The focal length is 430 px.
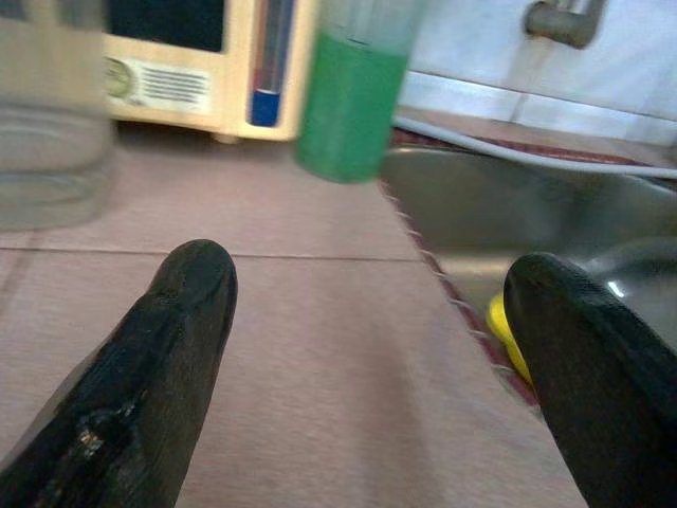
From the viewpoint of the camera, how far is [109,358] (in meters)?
0.06

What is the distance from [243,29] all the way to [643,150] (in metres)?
0.57

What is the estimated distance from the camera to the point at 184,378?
0.07 meters

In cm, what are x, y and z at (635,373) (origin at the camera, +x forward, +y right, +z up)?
(6.1, 4.3, -1.7)

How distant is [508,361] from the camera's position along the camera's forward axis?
18.4 cm

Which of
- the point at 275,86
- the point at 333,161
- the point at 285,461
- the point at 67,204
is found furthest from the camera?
the point at 333,161

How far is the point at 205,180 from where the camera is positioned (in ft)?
0.79

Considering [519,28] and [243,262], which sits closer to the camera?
[243,262]

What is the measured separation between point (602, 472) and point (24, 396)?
0.473ft

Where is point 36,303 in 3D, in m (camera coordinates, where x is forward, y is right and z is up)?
(0.149, -0.108, -0.017)

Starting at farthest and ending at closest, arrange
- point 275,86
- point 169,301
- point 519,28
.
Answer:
1. point 519,28
2. point 275,86
3. point 169,301

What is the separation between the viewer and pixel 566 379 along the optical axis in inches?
2.96

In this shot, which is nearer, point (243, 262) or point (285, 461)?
point (285, 461)

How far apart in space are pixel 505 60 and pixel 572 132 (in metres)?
0.16

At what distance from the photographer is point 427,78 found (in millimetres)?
446

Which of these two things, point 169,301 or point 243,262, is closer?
point 169,301

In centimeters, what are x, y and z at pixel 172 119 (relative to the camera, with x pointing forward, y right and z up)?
(23.1, -9.2, 7.5)

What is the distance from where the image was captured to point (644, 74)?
526 mm

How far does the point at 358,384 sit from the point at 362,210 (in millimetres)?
131

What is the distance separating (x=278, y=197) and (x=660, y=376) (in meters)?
0.21

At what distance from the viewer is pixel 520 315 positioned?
0.09 meters

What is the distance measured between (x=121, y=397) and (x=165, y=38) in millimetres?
204

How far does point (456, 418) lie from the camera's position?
154 millimetres
